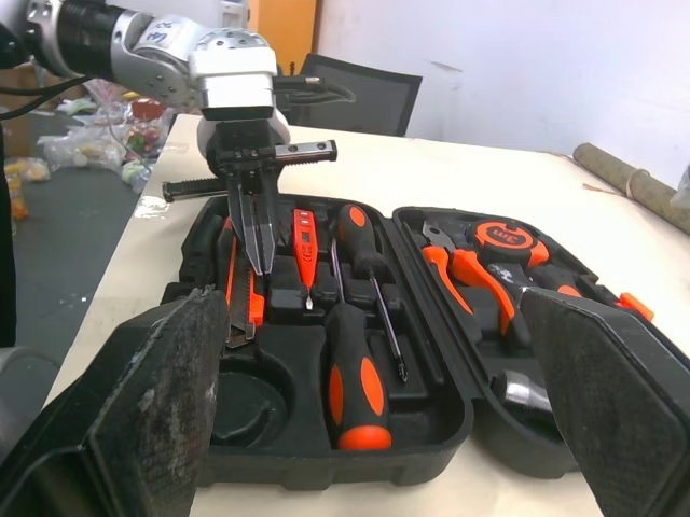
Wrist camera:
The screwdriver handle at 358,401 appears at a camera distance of 193 millimeters.
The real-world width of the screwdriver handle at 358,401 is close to 24 millimeters.
